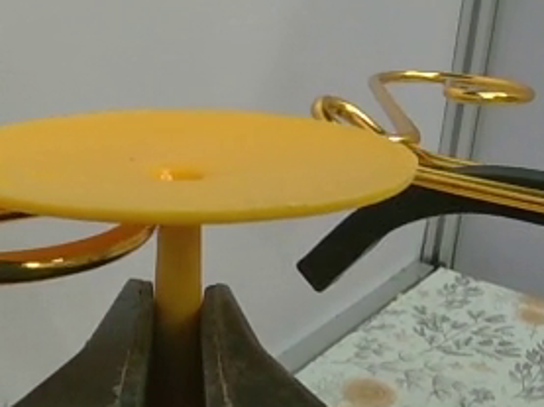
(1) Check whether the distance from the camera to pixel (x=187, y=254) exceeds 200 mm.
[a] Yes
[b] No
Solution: [b]
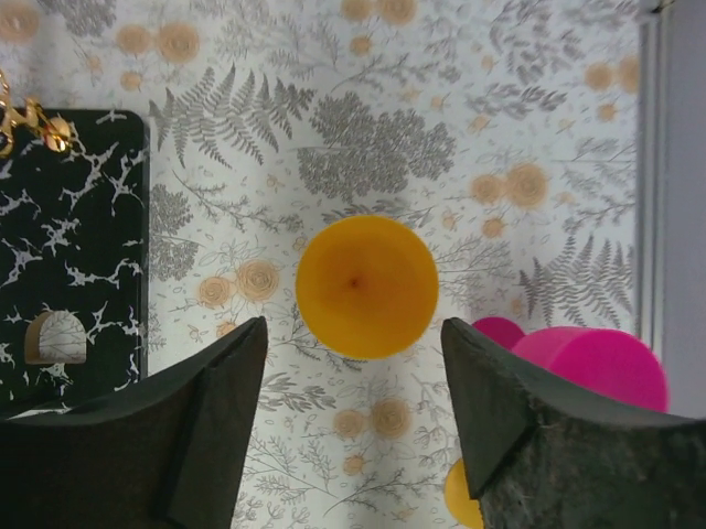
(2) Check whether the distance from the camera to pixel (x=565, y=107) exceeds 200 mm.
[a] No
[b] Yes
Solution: [b]
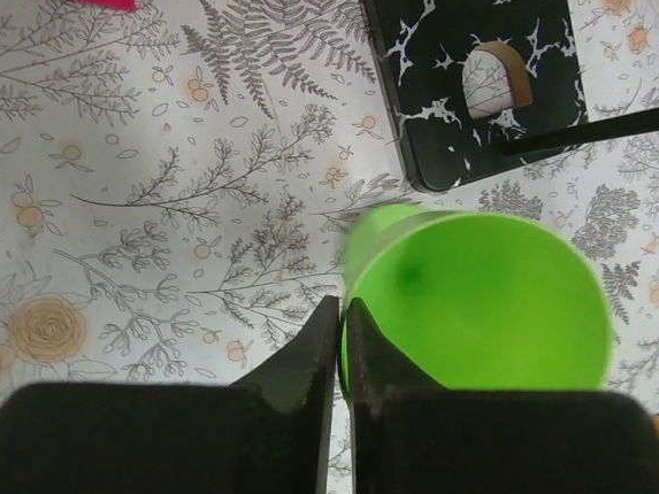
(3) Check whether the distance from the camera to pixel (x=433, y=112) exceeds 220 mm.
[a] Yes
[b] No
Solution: [a]
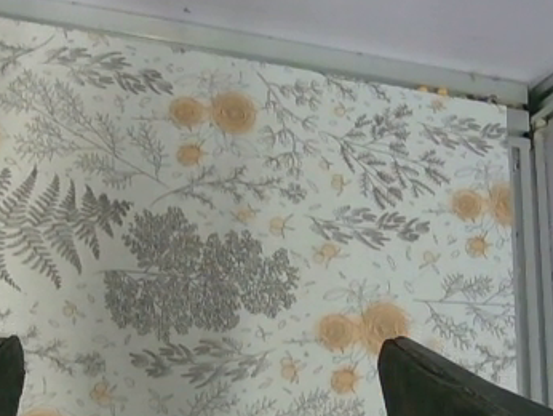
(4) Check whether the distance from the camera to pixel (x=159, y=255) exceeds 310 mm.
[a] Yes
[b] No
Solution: [a]
